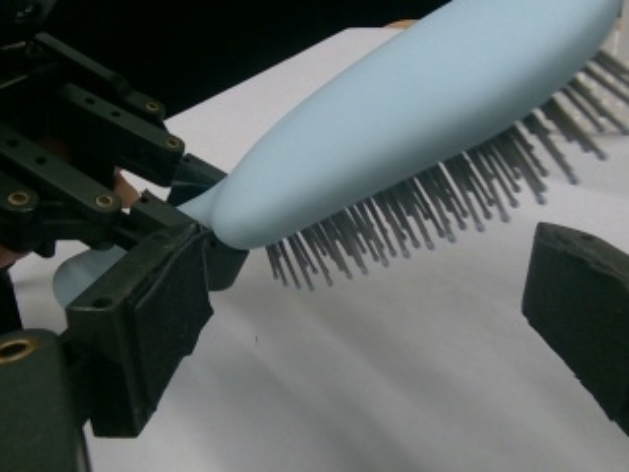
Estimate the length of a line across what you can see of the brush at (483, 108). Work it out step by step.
Physical size: about 8.9 cm
Endpoints: (262, 247), (607, 31)
Apparent size = sqrt((607 - 262)^2 + (247 - 31)^2) = 407 px
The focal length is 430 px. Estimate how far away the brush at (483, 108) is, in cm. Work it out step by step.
Distance from the camera = focal length * physical size / apparent size = 430 * 8.9 / 407 = 9.4 cm
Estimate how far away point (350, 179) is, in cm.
9.6
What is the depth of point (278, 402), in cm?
17.0
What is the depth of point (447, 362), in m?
0.165
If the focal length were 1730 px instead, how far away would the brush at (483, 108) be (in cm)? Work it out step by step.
Distance from the camera = focal length * physical size / apparent size = 1730 * 8.9 / 407 = 37.8 cm
